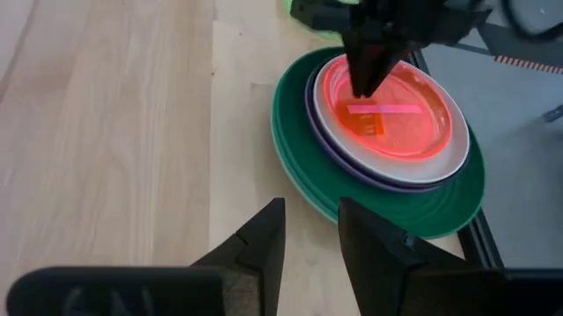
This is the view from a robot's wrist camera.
Input: please estimate depth for the dark green plate at (440, 211)
I need it in mm. A rough figure will do. Digits only.
Output: 291
Input: Roughly how far is the spot at (309, 59) from the dark green plate at (440, 211) in the actual scene in mm? A rough figure will do. Digits only.
Output: 222
Input: Tell me how far into the scene the spot at (351, 156) sits, measured from the camera. I need it in mm. A rough figure will do. Digits only.
Output: 272
Input: What distance separates the spot at (67, 49) from the camera in mm? A rough figure will do. Digits only.
Output: 307
Input: I'd like the distance from the camera to the spot at (68, 237). I need it in mm. A rough figure will do. Digits only.
Output: 234
Input: Looking at this photo, would you say the spot at (242, 240) is nearer to the camera than the spot at (208, 131)? Return a boolean.
Output: true
Input: I'd like the distance from the camera to the spot at (309, 59). I need it in mm. A rough figure will do. Digits only.
Output: 341
Input: If you measured straight from the spot at (117, 50) to the spot at (242, 240) with a ruler, what would you get in mm? A rough figure will do. Digits only.
Output: 343
